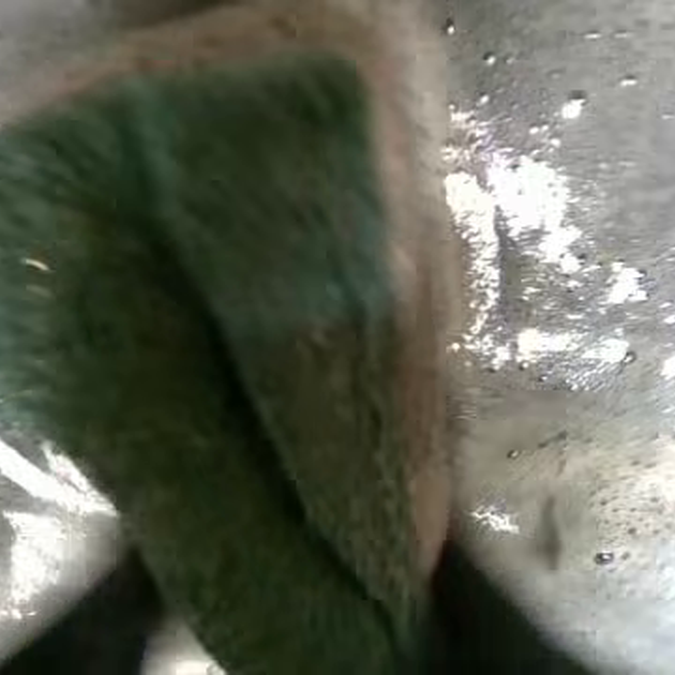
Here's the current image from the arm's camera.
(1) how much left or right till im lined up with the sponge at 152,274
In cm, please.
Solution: Maybe 1.6 centimetres to the left.
